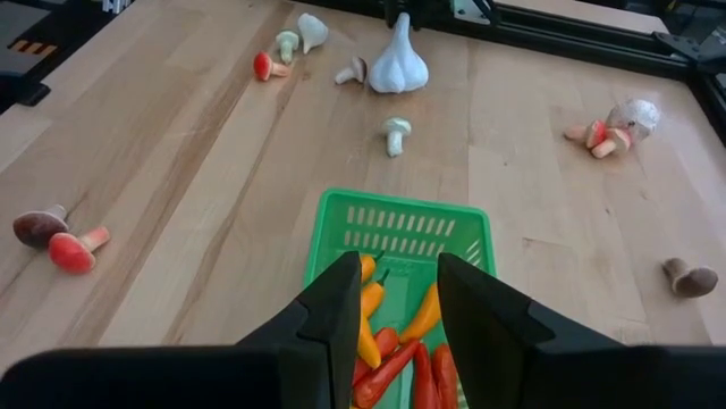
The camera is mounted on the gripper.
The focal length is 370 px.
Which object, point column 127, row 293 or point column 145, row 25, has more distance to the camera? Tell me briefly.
Point column 145, row 25 is more distant.
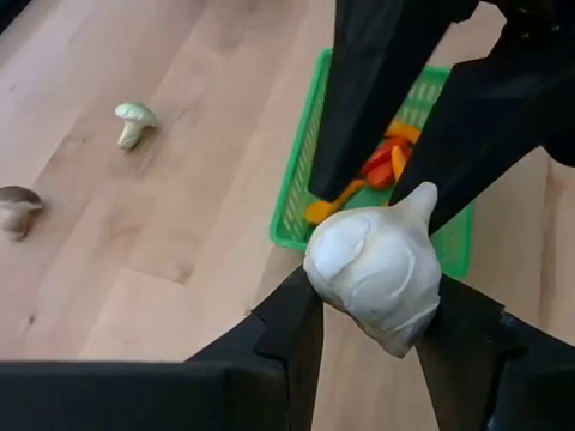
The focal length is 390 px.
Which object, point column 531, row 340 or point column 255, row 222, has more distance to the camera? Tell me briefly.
Point column 255, row 222 is more distant.
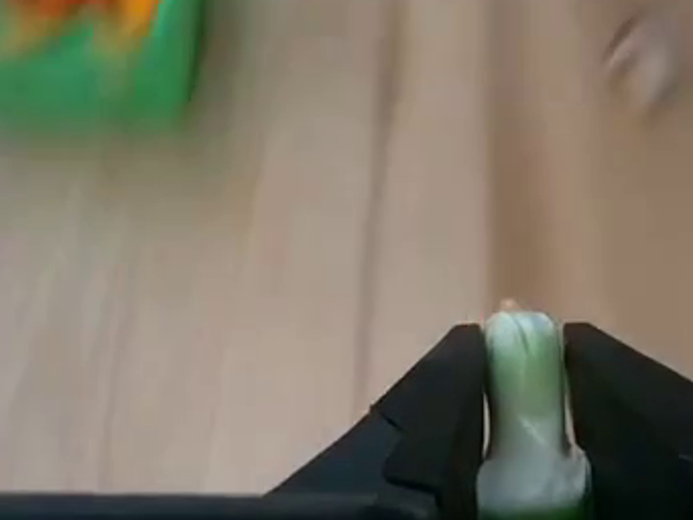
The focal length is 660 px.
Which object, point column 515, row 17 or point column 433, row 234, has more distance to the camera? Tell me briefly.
Point column 515, row 17 is more distant.
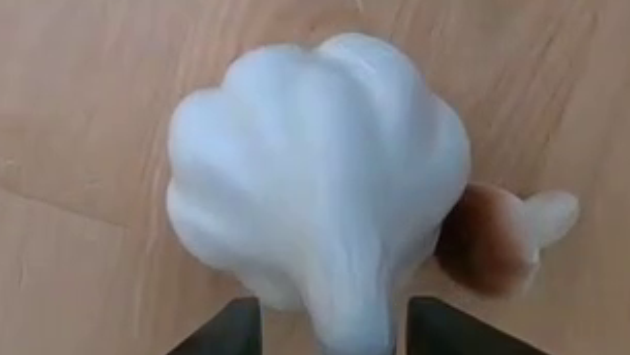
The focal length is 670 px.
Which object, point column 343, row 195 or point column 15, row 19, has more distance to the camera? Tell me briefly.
Point column 15, row 19 is more distant.
